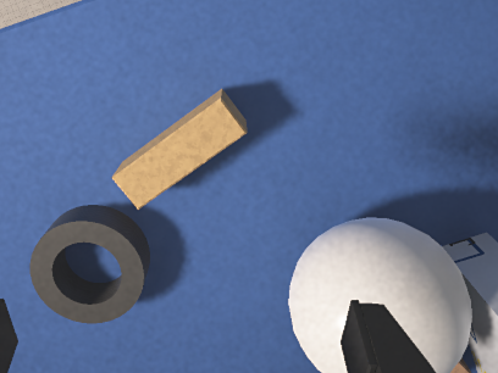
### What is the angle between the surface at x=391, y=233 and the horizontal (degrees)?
roughly 82°

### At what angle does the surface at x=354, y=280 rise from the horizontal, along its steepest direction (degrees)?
roughly 51°

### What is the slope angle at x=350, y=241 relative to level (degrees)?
roughly 78°

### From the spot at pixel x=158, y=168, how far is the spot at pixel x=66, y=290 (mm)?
roughly 79 mm

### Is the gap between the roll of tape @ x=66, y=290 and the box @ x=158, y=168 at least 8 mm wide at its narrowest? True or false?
true

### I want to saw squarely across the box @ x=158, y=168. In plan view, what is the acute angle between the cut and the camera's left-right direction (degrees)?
roughly 59°

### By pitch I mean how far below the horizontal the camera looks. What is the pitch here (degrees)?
roughly 70°

